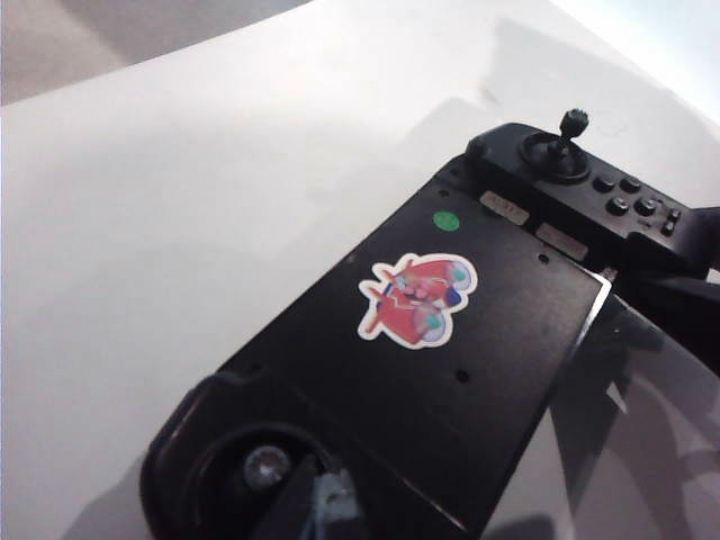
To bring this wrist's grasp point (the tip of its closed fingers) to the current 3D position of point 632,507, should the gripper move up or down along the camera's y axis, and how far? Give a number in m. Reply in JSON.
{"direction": "down", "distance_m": 0.046}

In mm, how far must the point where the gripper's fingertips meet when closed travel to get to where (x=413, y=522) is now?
36

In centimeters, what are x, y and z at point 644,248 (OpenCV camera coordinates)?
(10.4, -0.9, 19.5)

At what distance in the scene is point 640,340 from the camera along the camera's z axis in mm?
228

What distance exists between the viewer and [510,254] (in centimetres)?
18.9

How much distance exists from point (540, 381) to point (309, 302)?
0.076 meters

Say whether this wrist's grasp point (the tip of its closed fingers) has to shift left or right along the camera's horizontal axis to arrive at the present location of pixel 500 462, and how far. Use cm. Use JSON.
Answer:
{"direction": "right", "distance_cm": 4.5}

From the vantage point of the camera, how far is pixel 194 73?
23.4 cm

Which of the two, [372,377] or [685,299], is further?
[685,299]

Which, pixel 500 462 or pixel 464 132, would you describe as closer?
pixel 500 462

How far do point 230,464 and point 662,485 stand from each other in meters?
0.165

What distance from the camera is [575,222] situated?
198 millimetres

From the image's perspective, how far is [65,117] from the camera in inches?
7.82

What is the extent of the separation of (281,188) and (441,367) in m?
0.105

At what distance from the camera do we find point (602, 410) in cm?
20.1

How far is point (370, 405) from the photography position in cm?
14.0

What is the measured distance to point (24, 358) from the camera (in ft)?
0.486

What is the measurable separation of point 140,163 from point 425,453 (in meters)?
0.151

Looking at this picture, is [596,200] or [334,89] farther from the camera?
[334,89]

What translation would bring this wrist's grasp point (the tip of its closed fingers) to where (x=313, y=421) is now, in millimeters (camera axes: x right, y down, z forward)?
(-4, -2, 28)

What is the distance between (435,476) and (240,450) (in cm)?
5.3

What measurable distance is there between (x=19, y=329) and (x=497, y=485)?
144 millimetres

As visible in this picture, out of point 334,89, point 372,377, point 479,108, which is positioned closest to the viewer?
point 372,377

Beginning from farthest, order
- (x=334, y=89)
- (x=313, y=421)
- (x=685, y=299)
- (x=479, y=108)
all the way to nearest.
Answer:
1. (x=479, y=108)
2. (x=334, y=89)
3. (x=685, y=299)
4. (x=313, y=421)

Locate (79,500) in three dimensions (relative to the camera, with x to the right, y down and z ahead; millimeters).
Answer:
(-76, 60, 134)

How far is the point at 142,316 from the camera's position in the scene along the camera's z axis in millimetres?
165

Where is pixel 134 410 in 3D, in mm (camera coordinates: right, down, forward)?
(-68, 40, 149)
